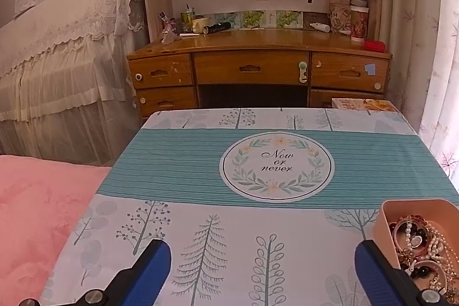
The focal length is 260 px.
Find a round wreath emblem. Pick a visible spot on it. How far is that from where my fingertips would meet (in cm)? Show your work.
Where the fingertips would meet: pixel (263, 234), depth ≈ 13.1 cm
Round wreath emblem: pixel (276, 166), depth ≈ 46.1 cm
Ahead = object depth − fingertip depth = 46.1 − 13.1 = 33.0 cm
Right of the fingertips ≈ 2.2 cm
Down from the fingertips ≈ -3.3 cm
Distance = √(ahead² + right² + down²) = √(33.0² + 2.2² + (-3.3)²) = 33.2 cm
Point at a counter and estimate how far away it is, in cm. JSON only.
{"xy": [227, 283], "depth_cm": 28.7}
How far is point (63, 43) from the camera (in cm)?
99.9
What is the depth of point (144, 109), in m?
1.20
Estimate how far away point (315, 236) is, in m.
0.34
